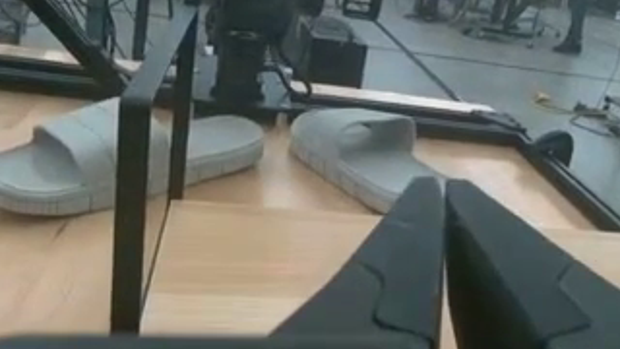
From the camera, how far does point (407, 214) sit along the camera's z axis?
87 mm

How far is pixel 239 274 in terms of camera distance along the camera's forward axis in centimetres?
37.0

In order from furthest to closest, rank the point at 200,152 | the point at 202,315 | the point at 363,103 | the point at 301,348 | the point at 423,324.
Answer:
the point at 363,103, the point at 200,152, the point at 202,315, the point at 423,324, the point at 301,348

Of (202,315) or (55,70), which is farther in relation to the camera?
(55,70)

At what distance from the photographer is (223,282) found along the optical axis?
1.189 feet

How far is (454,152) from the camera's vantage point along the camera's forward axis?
0.737 meters

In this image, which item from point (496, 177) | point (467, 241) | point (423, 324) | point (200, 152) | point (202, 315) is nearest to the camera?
point (423, 324)

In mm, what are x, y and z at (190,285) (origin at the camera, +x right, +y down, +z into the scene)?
(-62, 59, 354)

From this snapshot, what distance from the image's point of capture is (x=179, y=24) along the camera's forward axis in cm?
33.9

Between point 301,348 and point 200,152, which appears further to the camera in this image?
point 200,152

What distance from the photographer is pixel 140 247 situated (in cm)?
23.7

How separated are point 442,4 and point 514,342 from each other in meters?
4.735

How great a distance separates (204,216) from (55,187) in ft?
0.407

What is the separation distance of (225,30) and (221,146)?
0.169m

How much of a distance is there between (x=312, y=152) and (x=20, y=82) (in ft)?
1.092

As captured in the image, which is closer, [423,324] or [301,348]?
[301,348]

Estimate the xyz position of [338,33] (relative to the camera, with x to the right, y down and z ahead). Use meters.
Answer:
(0.122, -0.595, 2.616)

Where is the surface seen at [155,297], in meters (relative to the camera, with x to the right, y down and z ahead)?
(-0.077, 0.062, 0.340)

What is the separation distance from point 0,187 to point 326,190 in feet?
0.858

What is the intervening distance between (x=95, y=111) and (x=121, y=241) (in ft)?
1.073

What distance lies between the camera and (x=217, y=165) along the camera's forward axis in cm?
57.2

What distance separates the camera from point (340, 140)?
0.612 metres

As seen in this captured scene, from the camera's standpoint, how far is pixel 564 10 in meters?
4.299
